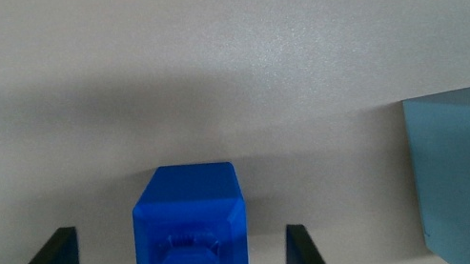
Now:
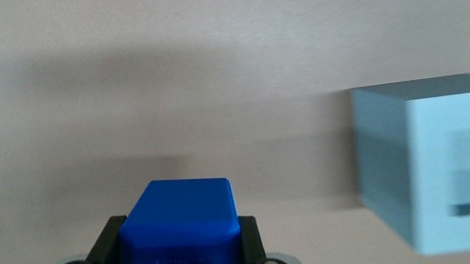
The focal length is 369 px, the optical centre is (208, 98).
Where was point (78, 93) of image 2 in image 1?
[54, 128]
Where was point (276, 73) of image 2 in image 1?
[305, 87]
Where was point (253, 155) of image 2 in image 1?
[281, 194]
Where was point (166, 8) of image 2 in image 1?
[159, 13]
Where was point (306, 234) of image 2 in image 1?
out of view
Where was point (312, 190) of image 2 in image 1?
[361, 235]
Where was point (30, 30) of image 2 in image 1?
out of view
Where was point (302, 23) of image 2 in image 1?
[333, 21]
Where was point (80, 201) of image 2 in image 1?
out of view
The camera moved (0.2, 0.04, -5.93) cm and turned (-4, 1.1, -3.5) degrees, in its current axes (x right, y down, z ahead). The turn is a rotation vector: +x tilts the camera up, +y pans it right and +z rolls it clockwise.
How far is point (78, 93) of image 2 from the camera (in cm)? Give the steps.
Same point in image 1: (54, 128)
Lens distortion: small
With the camera's turn undone = (54, 128) rotated by (4, -1.1, 3.5) degrees = (45, 93)
Disparity in x = 45 - 78 = -33 px
Pixels from centre = 45 - 208 = -163 px
Depth = (focal length * move right - pixels from centre * move ahead) / disparity = (369 * 0.2 - (-163) * (-5.93)) / (-33) = (73.8 - 966.59) / (-33) = -892.79 / (-33) = 27.1 cm
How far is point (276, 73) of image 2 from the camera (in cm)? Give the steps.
Same point in image 1: (305, 87)
Lens distortion: small
With the camera's turn undone = (305, 87) rotated by (4, -1.1, 3.5) degrees = (299, 67)
Disparity in x = 299 - 276 = 23 px
Pixels from centre = 299 - 208 = 91 px
Depth = (focal length * move right - pixels from centre * move ahead) / disparity = (369 * 0.2 - 91 * (-5.93)) / 23 = (73.8 - (-539.63)) / 23 = 613.43 / 23 = 26.7 cm
